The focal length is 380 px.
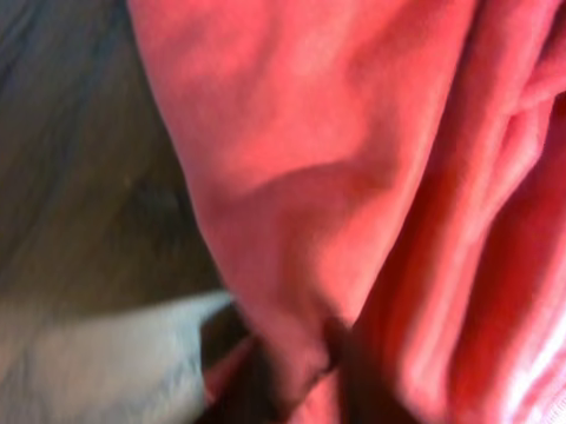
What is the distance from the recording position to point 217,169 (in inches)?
4.07

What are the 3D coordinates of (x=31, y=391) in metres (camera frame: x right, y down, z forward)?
(-0.070, 0.050, 0.109)

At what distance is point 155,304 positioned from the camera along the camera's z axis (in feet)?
0.363

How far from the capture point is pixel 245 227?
10.7cm

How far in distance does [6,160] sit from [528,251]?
0.161 m

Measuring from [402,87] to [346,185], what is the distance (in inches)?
1.28

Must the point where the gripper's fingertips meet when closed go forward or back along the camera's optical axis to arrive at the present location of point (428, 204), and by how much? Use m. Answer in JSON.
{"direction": "forward", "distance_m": 0.024}

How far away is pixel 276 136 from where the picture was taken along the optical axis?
10.4 centimetres

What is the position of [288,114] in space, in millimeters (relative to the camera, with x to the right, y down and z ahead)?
(2, -27, 104)

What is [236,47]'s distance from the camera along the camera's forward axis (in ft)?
0.318

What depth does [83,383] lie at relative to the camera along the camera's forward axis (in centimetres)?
11.2

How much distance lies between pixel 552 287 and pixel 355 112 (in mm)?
98

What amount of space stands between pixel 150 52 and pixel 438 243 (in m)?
0.099

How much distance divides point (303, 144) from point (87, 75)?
56 mm

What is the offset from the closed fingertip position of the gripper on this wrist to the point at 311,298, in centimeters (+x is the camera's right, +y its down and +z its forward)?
(0.4, -1.0, 1.2)

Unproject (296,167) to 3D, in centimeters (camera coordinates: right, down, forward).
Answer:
(0.4, -1.3, 10.8)

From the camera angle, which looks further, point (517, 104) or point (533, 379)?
point (533, 379)

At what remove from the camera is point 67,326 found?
107 mm

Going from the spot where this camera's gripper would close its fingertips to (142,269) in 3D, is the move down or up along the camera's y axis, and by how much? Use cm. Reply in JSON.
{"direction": "up", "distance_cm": 1.9}

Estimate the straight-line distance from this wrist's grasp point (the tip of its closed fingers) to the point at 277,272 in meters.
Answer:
0.022

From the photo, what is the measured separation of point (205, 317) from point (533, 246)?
0.115m

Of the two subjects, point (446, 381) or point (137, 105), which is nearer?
point (137, 105)

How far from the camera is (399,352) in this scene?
12.6 cm

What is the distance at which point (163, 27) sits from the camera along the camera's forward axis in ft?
0.305
